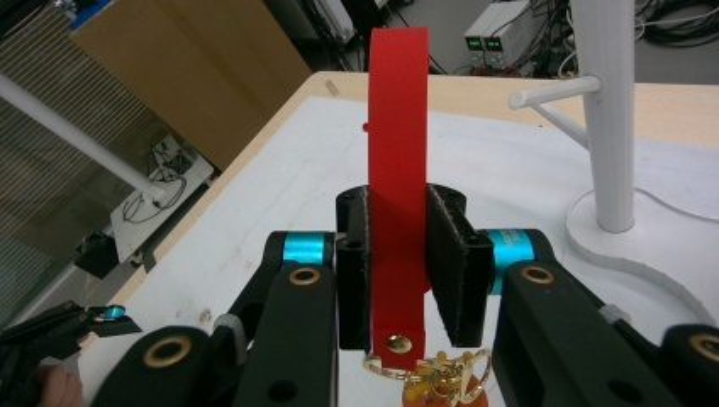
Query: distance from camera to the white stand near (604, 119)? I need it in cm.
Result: 17.0 centimeters
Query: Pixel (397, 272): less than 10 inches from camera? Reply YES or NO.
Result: YES
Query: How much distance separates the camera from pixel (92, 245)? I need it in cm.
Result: 191.4 centimeters
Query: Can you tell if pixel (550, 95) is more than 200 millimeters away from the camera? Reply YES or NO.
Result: NO
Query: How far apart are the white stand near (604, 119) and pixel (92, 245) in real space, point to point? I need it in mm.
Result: 2321 millimeters
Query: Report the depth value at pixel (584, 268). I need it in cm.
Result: 24.5 centimeters
